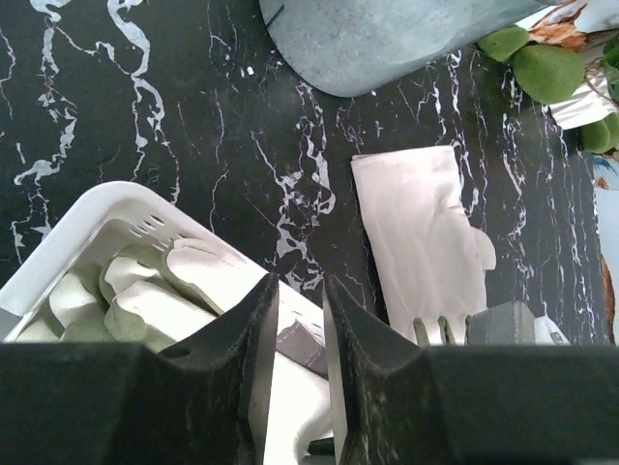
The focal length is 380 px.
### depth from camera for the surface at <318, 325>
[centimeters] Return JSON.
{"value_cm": 21.8}

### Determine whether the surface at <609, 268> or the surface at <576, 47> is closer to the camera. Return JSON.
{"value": "surface at <576, 47>"}

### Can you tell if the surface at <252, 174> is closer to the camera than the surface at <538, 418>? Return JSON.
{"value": false}

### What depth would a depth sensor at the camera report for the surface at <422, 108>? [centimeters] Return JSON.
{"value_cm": 39.6}

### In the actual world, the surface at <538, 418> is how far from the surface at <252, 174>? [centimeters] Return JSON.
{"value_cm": 26.4}

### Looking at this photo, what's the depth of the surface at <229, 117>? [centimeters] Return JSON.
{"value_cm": 27.4}

